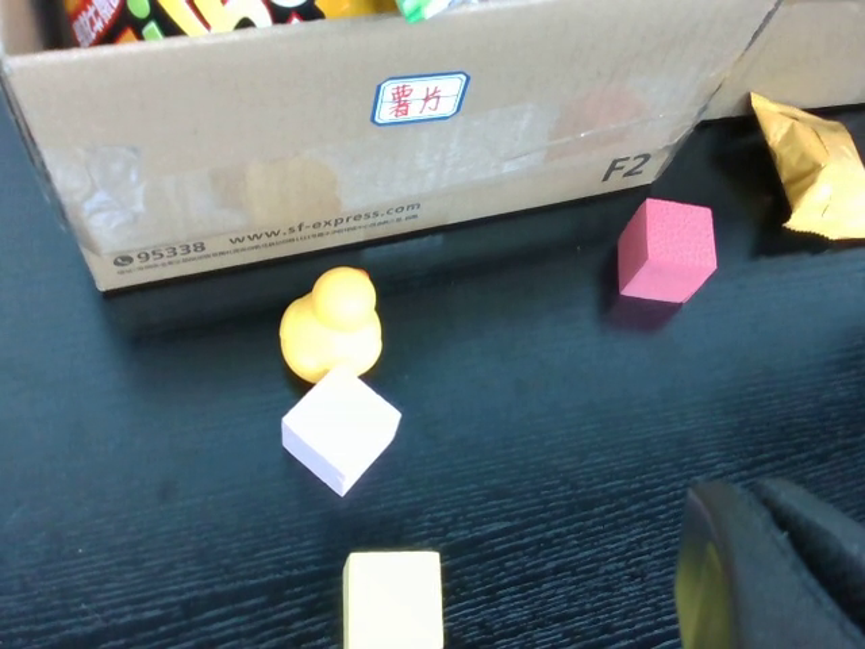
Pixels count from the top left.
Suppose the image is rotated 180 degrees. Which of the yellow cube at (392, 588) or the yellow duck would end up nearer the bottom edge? the yellow duck
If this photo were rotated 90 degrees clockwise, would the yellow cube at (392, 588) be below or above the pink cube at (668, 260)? above
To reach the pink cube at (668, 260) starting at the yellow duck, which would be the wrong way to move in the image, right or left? left
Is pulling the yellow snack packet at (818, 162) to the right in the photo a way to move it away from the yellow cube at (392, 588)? yes
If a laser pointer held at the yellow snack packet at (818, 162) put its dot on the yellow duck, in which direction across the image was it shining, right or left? left
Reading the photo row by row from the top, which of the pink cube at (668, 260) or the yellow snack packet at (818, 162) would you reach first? the yellow snack packet
